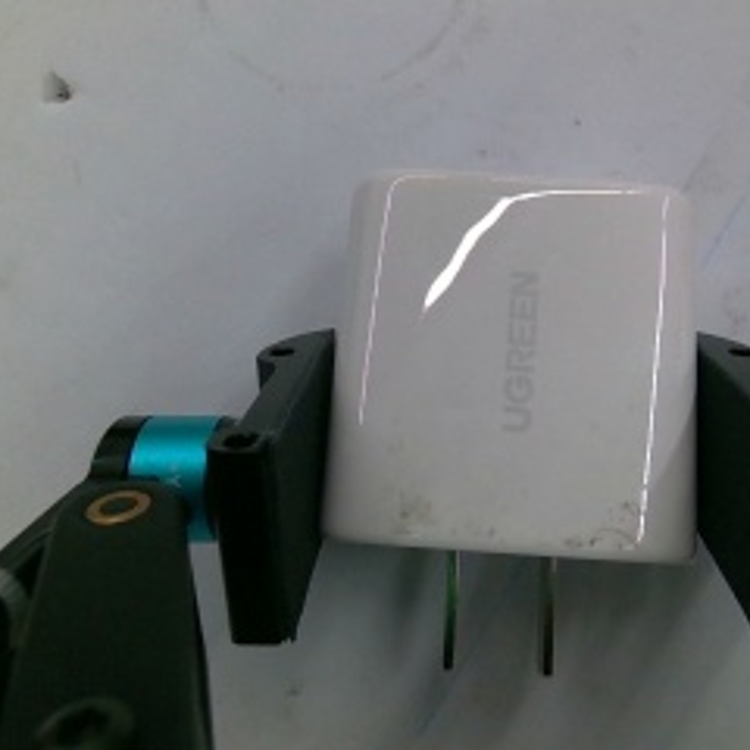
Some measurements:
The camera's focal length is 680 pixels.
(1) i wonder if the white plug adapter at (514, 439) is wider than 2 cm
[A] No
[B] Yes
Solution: [B]
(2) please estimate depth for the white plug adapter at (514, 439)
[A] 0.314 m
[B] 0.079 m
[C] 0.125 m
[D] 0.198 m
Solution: [B]
